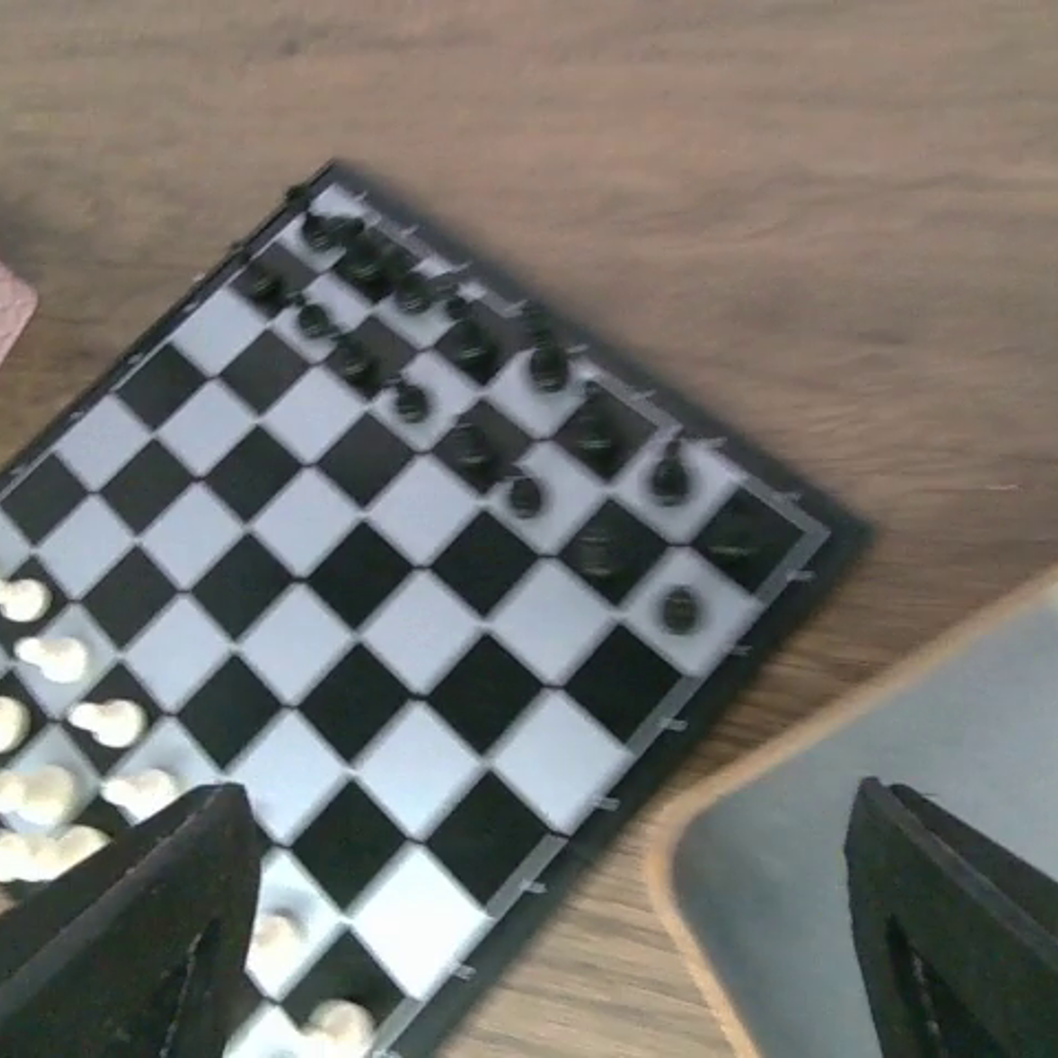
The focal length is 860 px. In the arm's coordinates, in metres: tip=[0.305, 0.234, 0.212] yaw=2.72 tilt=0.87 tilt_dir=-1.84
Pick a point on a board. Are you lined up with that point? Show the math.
Board: at (444, 688)
Spot straight below the gripper: (643, 882)
Offset right in the picture ~ -0.065 m
Offset up in the picture ~ 0.060 m
Picture right, in the arm's axes = (cos(yaw), sin(yaw)) = (cos(2.72), sin(2.72)) = (-0.912, 0.409)
Picture up, in the arm's axes = (-sin(yaw), cos(yaw)) = (-0.409, -0.912)
Move = offset right * picture right + offset up * picture up = -0.065 * (-0.912, 0.409) + 0.060 * (-0.409, -0.912) = (0.035, -0.081) m
Goal = tip + move = (0.305, 0.234) + (0.035, -0.081) = (0.340, 0.153) m
Distance to move = sqrt(0.035**2 + (-0.081)**2) = 0.088 m
Lined up (within 0.02 m)? 0.088 >= 0.02, so no
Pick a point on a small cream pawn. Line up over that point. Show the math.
Small cream pawn: at (62, 660)
Spot straight below the gripper: (643, 882)
Offset right in the picture ~ -0.204 m
Offset up in the picture ~ 0.072 m
Picture right, in the arm's axes = (cos(yaw), sin(yaw)) = (cos(2.72), sin(2.72)) = (-0.912, 0.409)
Picture up, in the arm's axes = (-sin(yaw), cos(yaw)) = (-0.409, -0.912)
Move = offset right * picture right + offset up * picture up = -0.204 * (-0.912, 0.409) + 0.072 * (-0.409, -0.912) = (0.157, -0.149) m
Goal = tip + move = (0.305, 0.234) + (0.157, -0.149) = (0.462, 0.085) m
Distance to move = sqrt(0.157**2 + (-0.149)**2) = 0.216 m
Lined up to begin with (within 0.02 m)? 0.216 >= 0.02, so no
